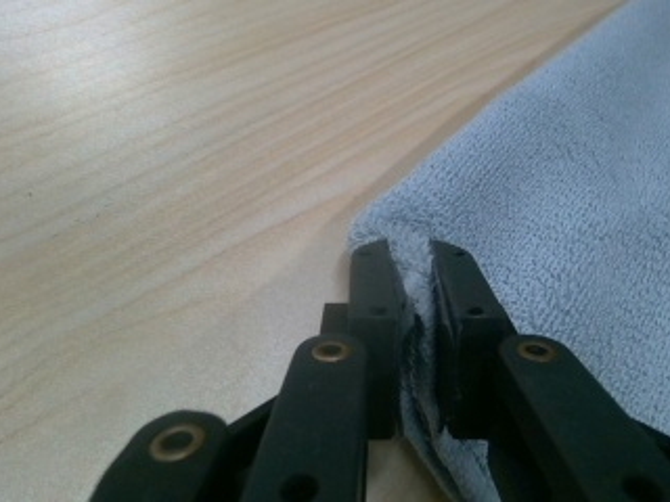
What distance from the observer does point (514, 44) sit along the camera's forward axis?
7.80 inches

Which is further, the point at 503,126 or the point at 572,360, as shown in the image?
the point at 503,126

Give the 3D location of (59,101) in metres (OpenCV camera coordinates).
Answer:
(-0.079, -0.043, 0.136)

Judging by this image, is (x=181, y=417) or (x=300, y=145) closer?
(x=181, y=417)

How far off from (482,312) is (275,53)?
0.129m

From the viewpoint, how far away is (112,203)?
0.398 ft

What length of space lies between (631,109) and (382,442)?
175 mm

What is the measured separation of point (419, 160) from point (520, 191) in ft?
0.109

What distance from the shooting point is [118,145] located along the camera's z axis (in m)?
0.131

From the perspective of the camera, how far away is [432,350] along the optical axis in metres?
0.090

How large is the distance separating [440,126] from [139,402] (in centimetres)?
12.6

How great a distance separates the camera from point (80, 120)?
0.134m

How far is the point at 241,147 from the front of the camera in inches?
5.47

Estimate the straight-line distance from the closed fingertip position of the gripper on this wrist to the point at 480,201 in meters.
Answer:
0.036

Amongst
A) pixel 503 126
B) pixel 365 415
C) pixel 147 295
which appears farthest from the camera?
pixel 503 126

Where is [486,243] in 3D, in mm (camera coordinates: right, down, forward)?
(40, -2, 117)

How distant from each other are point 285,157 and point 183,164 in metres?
0.029

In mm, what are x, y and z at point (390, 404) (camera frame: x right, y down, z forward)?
(10, 27, 80)

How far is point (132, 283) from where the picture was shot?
4.36 inches

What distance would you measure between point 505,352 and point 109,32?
15.9cm

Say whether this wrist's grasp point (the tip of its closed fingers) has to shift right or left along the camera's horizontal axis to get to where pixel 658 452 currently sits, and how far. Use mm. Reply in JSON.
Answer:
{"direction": "right", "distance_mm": 20}

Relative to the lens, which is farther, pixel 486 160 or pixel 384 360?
pixel 486 160

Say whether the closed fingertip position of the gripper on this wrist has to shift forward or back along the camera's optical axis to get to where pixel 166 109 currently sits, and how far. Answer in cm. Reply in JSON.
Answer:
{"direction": "forward", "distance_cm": 2.9}

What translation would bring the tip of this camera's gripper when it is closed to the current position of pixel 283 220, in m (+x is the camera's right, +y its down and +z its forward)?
(-0.031, -0.016, 0.015)

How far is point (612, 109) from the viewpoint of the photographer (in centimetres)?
17.5

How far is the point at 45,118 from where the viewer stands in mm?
132

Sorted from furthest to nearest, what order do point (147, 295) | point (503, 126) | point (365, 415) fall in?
point (503, 126) → point (147, 295) → point (365, 415)
